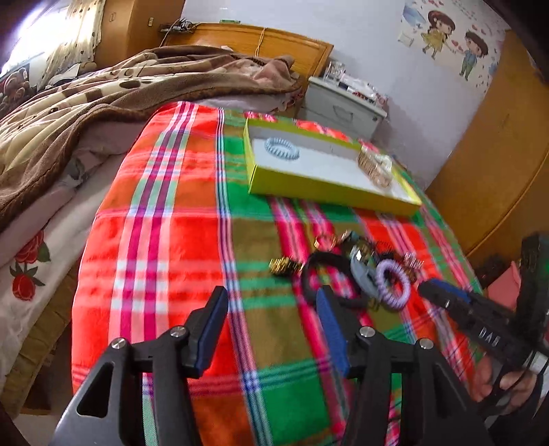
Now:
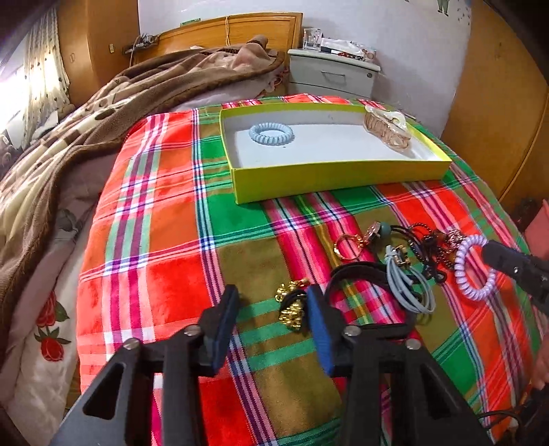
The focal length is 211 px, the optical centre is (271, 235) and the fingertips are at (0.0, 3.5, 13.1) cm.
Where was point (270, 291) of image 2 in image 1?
[265, 256]
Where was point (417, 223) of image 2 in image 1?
[380, 241]
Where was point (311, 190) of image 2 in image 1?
[305, 198]
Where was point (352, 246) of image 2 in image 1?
[328, 242]
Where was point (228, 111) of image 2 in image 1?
[251, 120]
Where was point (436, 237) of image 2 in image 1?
[393, 255]
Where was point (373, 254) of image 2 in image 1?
[341, 250]
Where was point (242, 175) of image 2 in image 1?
[259, 172]
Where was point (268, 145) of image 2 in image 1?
[278, 157]
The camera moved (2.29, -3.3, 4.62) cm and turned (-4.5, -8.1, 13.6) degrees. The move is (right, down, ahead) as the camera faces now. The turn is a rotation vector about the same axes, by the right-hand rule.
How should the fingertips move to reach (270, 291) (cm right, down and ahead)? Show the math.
Match in image 1: (265, 256)
Lens distortion: small
With the camera's turn undone = (265, 256) rotated by (4.5, 8.1, -13.6) degrees = (298, 237)
Shift in y = 237 - 291 = -54 px
Pixels from centre = 237 - 235 = 2 px
Depth = (focal length · move down - pixels from centre · move ahead) / shift = (211 · (-3.3) - 2 · 4.62) / (-54) = (-696.3 - 9.24) / (-54) = -705.54 / (-54) = 13.1 cm
Right of the camera = (x - centre x) · depth / focal length = (270 - 271) · 13.1 / 211 = -0.1 cm
Down from the camera = (y - centre y) · depth / focal length = (291 - 235) · 13.1 / 211 = 3.5 cm
Offset = (right, down, depth) - fingertips = (-0.1, 3.5, 13.1) - (0.0, 3.5, 13.1) = (-0.1, 0.0, 0.0) cm
Between the fingers? yes
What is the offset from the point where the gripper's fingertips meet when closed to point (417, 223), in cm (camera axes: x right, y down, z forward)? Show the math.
Match in image 1: (380, 241)
Lens distortion: noticeable, but triangulation still works here
With the camera's turn undone = (380, 241) rotated by (4.5, 8.1, -13.6) degrees = (418, 192)
Shift in y = 192 - 223 = -31 px
Pixels from centre = 192 - 235 = -43 px
Depth = (focal length · move down - pixels from centre · move ahead) / shift = (211 · (-3.3) - (-43) · 4.62) / (-31) = (-696.3 - (-198.66)) / (-31) = -497.64 / (-31) = 16.1 cm
Right of the camera ≈ 13.5 cm
Down from the camera ≈ -1.1 cm
Offset = (right, down, depth) - fingertips = (13.5, -1.1, 16.1) - (0.0, 3.5, 13.1) = (13.5, -4.6, 3.0) cm
Between the fingers? no
